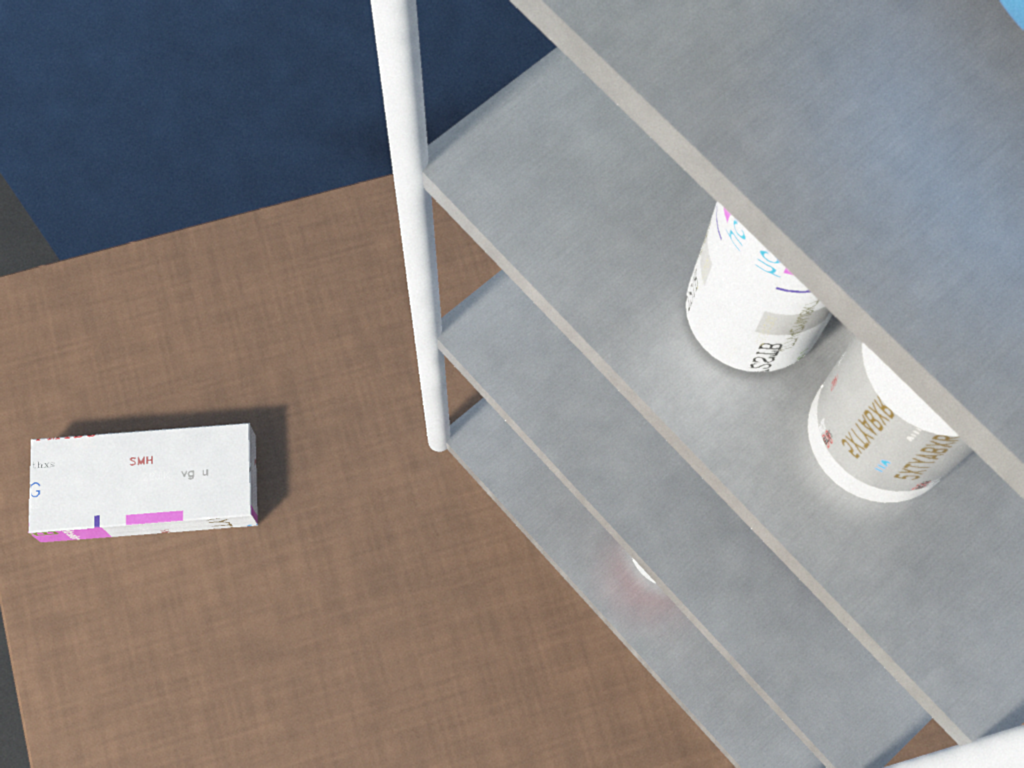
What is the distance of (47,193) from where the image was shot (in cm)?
137.4

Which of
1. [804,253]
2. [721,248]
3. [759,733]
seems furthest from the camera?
[759,733]

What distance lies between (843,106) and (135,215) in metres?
1.20

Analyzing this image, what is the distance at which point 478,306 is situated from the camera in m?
0.74

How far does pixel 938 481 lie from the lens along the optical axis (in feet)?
1.69

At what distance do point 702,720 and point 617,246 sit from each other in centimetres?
40.0

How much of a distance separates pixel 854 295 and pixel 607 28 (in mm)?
97

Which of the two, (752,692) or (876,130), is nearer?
(876,130)

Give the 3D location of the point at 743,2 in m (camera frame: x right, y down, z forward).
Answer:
(0.062, -0.102, 0.380)

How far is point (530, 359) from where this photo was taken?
73.4 cm

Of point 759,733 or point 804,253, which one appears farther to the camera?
point 759,733

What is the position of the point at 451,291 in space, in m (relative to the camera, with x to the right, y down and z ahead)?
(-0.041, -0.063, 0.960)

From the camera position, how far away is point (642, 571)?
2.880 ft

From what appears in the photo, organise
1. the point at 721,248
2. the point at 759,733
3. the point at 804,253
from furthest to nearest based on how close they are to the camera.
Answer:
the point at 759,733, the point at 721,248, the point at 804,253

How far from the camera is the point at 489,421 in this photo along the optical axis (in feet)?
3.00

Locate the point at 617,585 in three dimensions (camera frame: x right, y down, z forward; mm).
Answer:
(66, 125, 880)

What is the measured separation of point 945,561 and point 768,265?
5.63 inches

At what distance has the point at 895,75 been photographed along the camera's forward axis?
0.37 meters

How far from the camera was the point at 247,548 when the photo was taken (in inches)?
35.35

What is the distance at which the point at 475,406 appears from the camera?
36.14 inches

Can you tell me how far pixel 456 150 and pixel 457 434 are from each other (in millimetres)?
365

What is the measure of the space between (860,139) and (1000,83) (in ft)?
0.14
